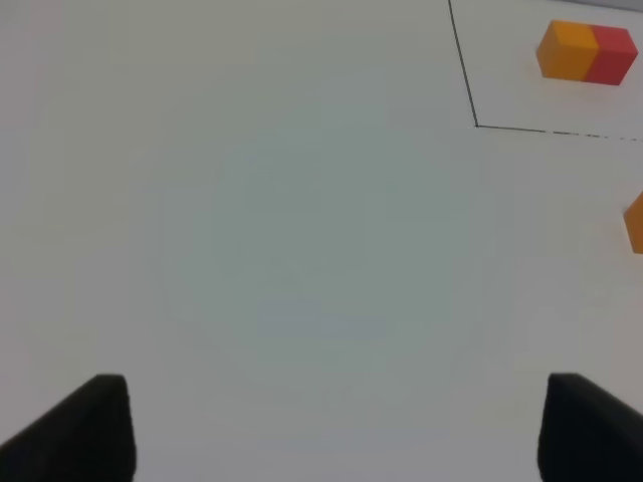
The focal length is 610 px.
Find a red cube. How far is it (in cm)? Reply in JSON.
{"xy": [617, 54], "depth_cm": 58.1}
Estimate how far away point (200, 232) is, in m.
0.429
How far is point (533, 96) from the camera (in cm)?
57.6
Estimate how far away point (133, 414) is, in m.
0.100
